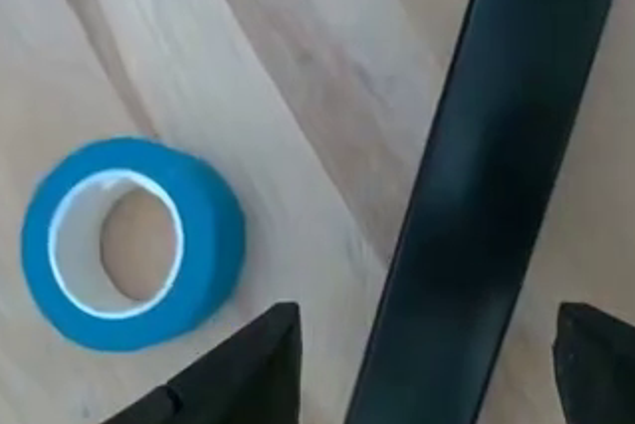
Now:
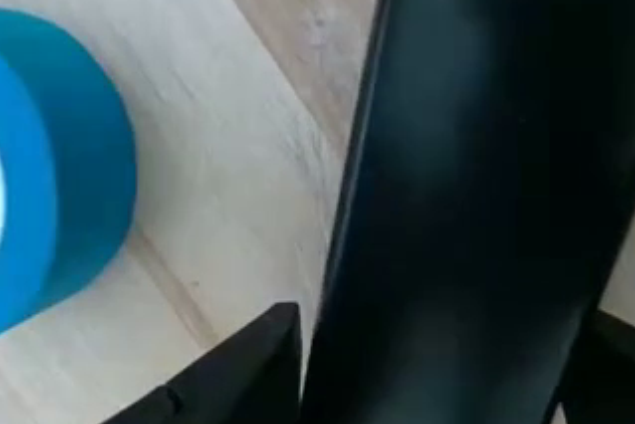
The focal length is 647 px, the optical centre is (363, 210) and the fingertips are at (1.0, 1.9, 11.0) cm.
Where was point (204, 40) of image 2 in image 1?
[299, 181]
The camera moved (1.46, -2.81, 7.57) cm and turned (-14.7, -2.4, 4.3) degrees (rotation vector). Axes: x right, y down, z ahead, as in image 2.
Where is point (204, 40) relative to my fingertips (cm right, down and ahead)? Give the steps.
Same point in image 1: (299, 181)
Lens distortion: small
Corrected for the turn = (299, 181) rotated by (14.7, 2.4, -4.3) degrees = (316, 14)
Disparity in x = 316 − 204 = 112 px
Pixels from centre = 316 − 363 = -47 px
Depth = (focal length × move right − pixels from centre × move ahead) / disparity = (647 × 1.46 − (-47) × 7.57) / 112 = (944.62 − (-355.79)) / 112 = 1300.41 / 112 = 11.6 cm
Right of the camera = (x − centre x) × depth / focal length = (204 − 363) × 11.6 / 647 = -2.9 cm
Down from the camera = (y − centre y) × depth / focal length = (40 − 210) × 11.6 / 647 = -3.0 cm
From the fingertips = (right, down, depth) − fingertips = (-2.9, -3.0, 11.6) − (1.0, 1.9, 11.0) = (-3.9, -4.9, 0.6) cm
Would closing now pinch that exact spot? no
